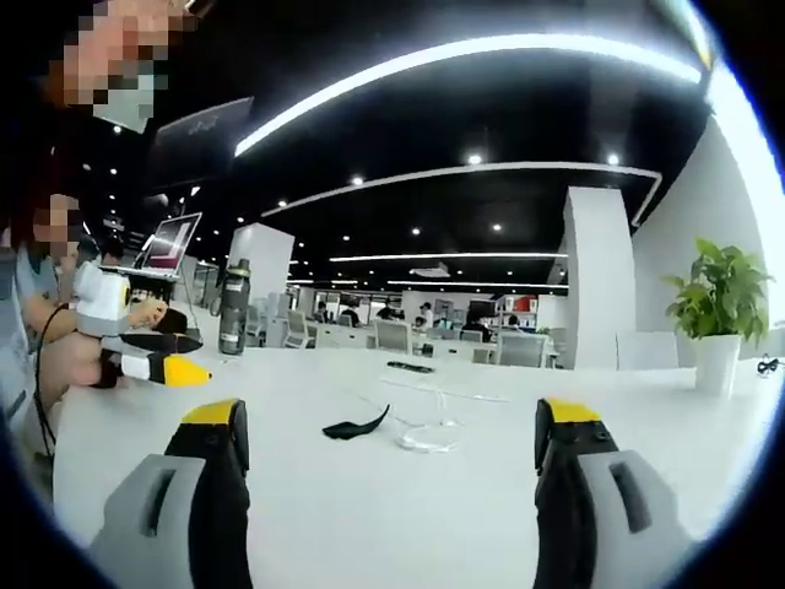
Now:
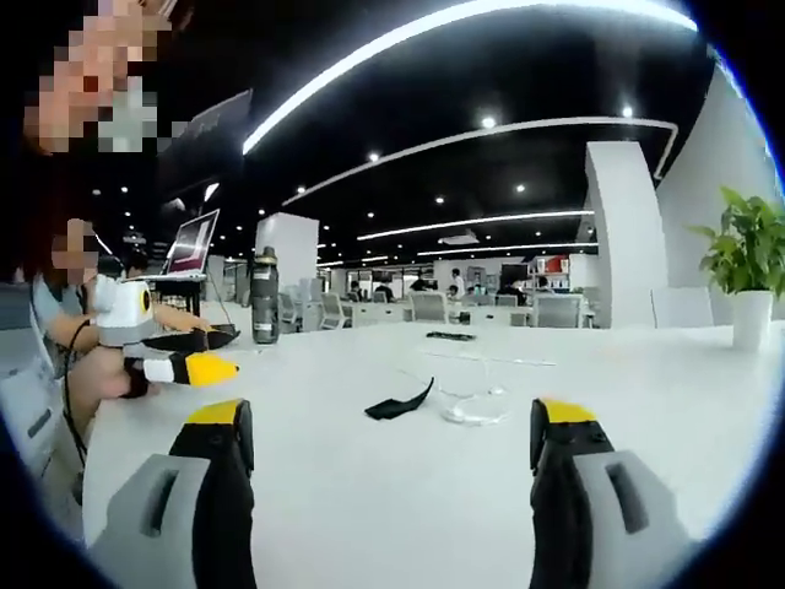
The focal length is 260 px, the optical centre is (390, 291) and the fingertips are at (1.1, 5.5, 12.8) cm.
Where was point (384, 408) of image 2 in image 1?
[341, 429]
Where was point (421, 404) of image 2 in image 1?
[375, 429]
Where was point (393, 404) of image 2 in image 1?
[349, 426]
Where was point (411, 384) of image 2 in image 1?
[367, 409]
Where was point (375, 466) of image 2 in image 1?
[330, 481]
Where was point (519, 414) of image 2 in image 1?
[469, 444]
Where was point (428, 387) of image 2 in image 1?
[383, 413]
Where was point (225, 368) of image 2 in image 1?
[199, 374]
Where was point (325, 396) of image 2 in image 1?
[285, 413]
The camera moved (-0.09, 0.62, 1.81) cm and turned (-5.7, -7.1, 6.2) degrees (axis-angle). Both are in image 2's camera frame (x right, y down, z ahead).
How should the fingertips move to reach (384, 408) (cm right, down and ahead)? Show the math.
Match in image 1: (341, 429)
Lens distortion: too large to triangulate
Depth by eye ≈ 25.3 cm
Right of the camera ≈ -0.6 cm
Down from the camera ≈ 12.2 cm
Offset = (right, down, depth) - fingertips = (-0.6, 12.2, 25.3) - (1.1, 5.5, 12.8) = (-1.7, 6.7, 12.5) cm
Would the fingertips close on that exact spot? no
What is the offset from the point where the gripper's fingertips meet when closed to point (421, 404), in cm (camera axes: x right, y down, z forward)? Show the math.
Match in image 1: (375, 429)
Lens distortion: small
Without the rotation = (375, 429) rotated by (5.7, 7.1, -6.2) degrees = (420, 397)
Parallax in y = 397 - 404 = -7 px, too small to triangulate
Depth by eye ≈ 27.4 cm
Right of the camera ≈ 3.5 cm
Down from the camera ≈ 12.8 cm
Offset = (right, down, depth) - fingertips = (3.5, 12.8, 27.4) - (1.1, 5.5, 12.8) = (2.4, 7.3, 14.6) cm
Would the fingertips close on that exact spot? no
